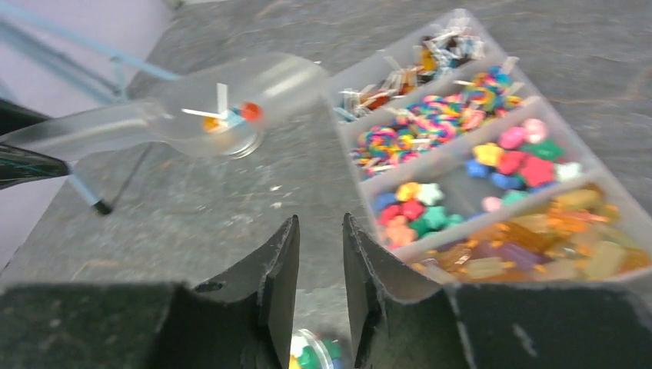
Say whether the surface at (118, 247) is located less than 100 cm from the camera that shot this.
yes
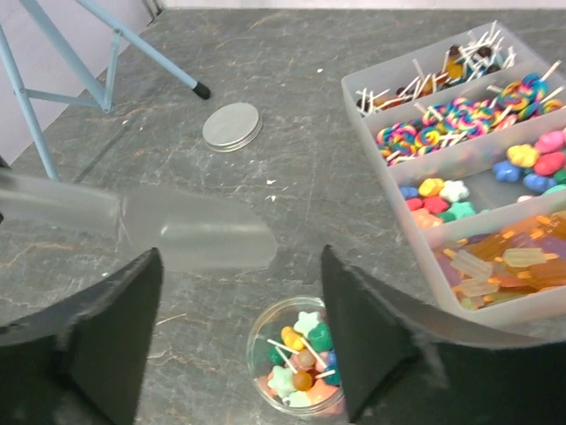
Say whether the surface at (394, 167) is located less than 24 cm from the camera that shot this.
no
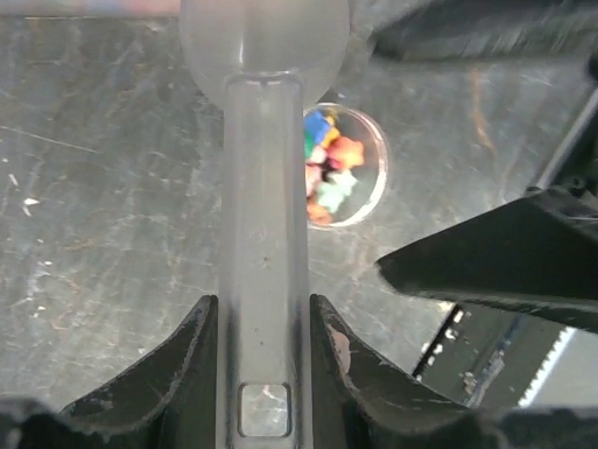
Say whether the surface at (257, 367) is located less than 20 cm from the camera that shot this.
yes
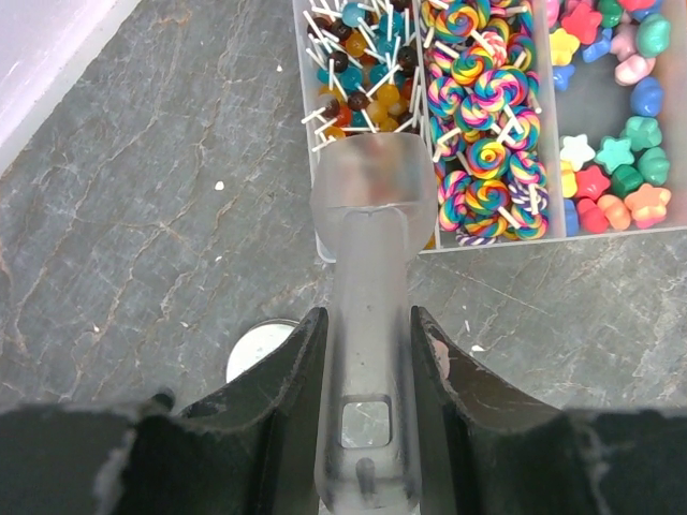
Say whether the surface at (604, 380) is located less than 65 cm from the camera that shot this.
yes
